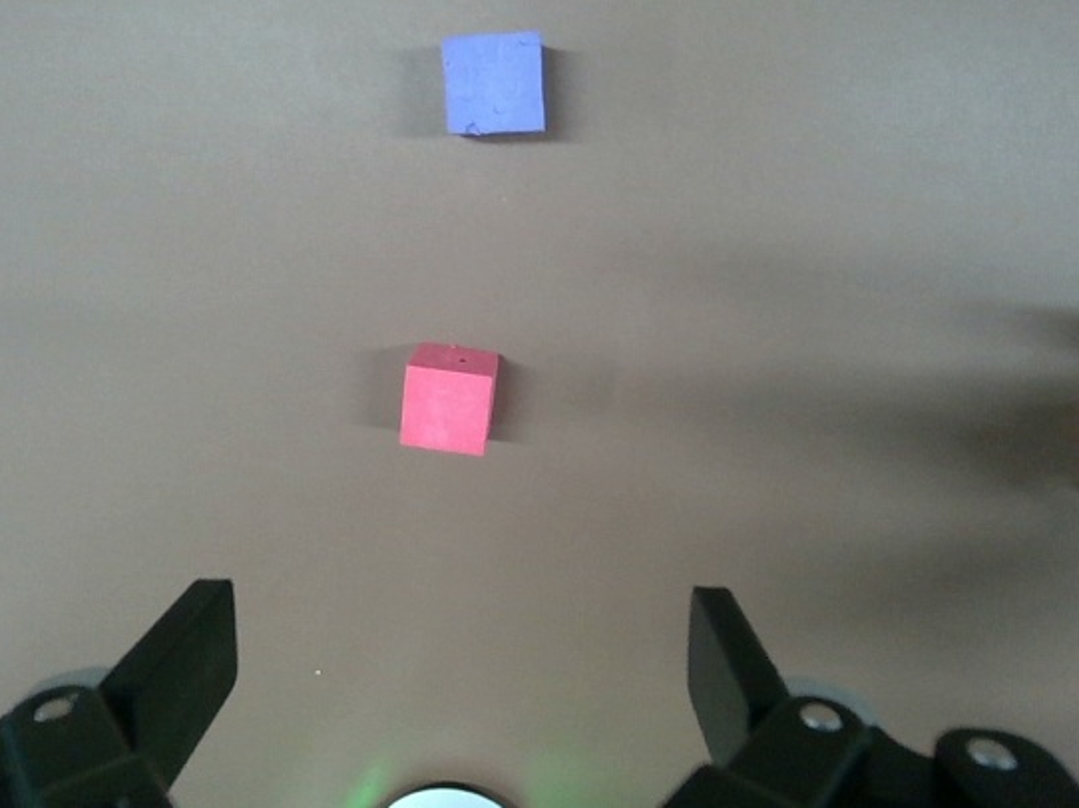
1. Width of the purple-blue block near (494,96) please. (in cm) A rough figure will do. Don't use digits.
six centimetres
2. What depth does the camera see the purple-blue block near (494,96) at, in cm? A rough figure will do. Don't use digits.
forty-eight centimetres
